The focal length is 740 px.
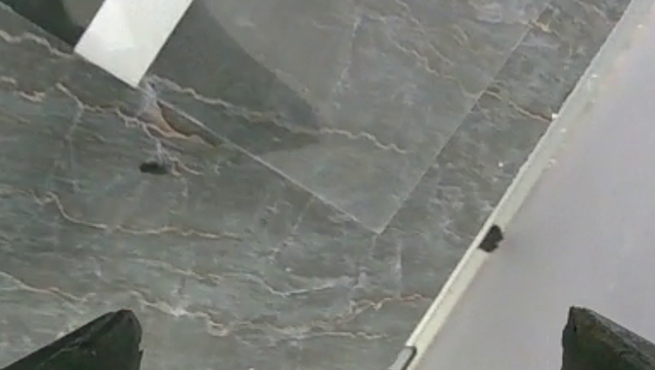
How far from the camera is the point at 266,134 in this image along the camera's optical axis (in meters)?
0.177

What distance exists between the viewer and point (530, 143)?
0.707ft

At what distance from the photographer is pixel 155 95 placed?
0.162m

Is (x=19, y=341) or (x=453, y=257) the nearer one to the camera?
(x=19, y=341)

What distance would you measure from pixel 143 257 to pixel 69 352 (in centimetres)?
5.9

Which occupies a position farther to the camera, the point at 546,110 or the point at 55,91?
the point at 546,110

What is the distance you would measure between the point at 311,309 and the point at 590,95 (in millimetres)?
153

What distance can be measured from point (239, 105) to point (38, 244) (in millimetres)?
53

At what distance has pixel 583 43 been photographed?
210 millimetres

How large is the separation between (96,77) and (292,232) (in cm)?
6.2

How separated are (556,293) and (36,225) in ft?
0.597

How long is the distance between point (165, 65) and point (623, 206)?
0.569 ft

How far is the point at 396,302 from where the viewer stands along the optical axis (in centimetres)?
21.5

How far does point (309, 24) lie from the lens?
6.74 inches

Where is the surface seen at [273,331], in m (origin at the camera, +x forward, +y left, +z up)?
(0.199, 0.015, -0.040)

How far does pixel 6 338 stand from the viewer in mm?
166

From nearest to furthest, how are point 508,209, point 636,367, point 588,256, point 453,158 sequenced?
point 636,367 < point 453,158 < point 588,256 < point 508,209

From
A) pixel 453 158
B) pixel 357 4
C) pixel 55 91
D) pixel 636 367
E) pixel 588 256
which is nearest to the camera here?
pixel 636 367

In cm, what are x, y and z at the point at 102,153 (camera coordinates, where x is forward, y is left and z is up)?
(16.1, 4.8, 0.7)

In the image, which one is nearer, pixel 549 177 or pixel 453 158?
pixel 453 158

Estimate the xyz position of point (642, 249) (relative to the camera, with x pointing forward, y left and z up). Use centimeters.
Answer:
(24.5, -10.6, -2.2)

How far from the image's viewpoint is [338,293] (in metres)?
0.205

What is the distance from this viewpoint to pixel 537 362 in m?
0.259
